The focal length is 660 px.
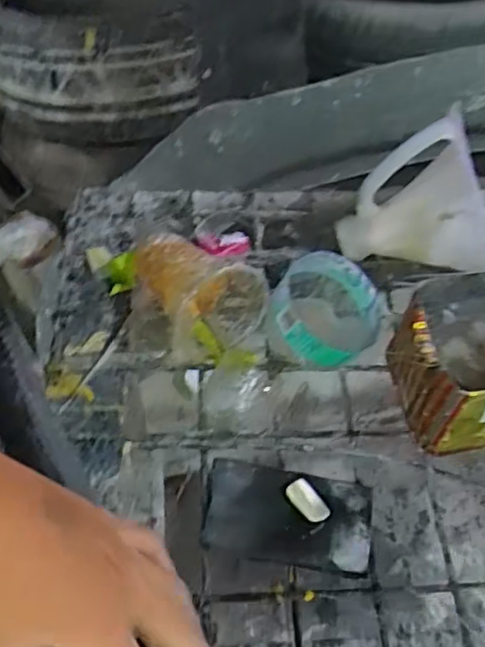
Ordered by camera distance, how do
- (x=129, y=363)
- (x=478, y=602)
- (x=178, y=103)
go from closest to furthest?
(x=129, y=363), (x=478, y=602), (x=178, y=103)

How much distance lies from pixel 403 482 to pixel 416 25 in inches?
33.12

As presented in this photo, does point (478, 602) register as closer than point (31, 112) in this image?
Yes

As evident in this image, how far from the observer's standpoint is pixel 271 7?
1.094 metres

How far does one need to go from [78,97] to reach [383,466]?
929 millimetres

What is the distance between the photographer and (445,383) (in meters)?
0.412

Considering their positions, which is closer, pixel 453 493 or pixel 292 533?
pixel 292 533

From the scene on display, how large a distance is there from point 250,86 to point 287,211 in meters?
0.648

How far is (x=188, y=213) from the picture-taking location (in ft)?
2.001

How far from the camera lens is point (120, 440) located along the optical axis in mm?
460

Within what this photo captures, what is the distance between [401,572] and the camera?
1.127 metres

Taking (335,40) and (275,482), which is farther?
(335,40)

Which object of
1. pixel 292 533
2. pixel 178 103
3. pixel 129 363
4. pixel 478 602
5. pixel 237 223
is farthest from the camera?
pixel 178 103

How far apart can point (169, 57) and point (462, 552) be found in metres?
1.070

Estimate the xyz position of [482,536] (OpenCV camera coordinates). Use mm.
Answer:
(436, 387, 1160)

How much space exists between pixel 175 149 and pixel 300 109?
217 mm

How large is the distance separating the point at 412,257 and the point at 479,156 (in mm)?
711

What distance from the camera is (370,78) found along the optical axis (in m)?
1.032

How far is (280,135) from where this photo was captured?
42.82 inches

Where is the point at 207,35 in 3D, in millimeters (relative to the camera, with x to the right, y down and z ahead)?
(-63, -518, 1219)

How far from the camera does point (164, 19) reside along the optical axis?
128.3cm

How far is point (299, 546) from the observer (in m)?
0.423

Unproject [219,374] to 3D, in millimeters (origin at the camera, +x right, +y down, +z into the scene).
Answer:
(-17, 38, 485)
